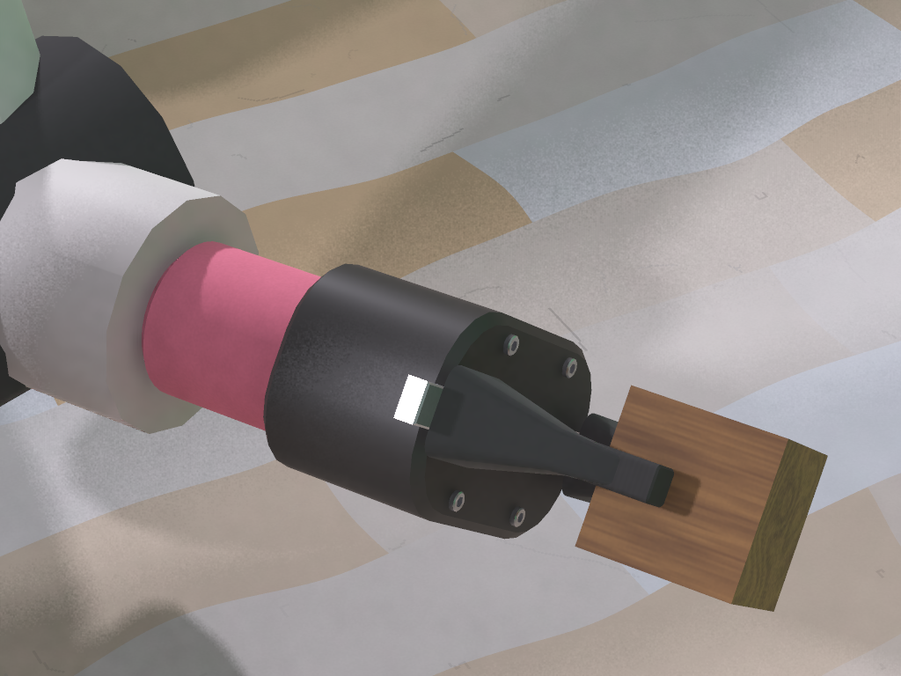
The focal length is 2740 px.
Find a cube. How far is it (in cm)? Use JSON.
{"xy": [708, 503], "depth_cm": 61.0}
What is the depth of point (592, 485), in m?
0.669
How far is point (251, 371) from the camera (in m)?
0.668
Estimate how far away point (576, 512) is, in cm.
79.3
